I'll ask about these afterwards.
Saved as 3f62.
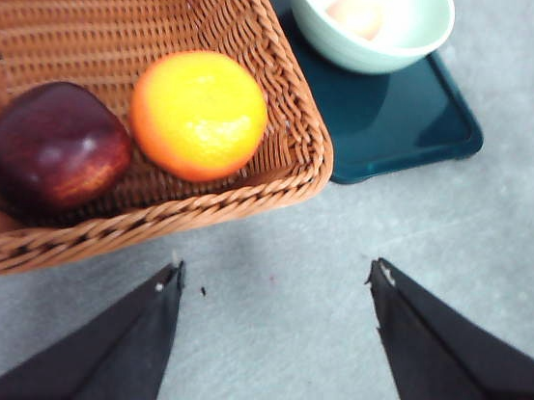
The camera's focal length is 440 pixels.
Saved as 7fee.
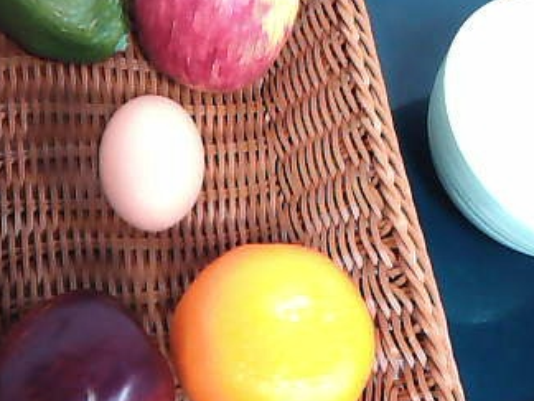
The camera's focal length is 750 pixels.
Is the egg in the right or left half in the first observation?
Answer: right
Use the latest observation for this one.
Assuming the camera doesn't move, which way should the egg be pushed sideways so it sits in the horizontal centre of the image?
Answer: right
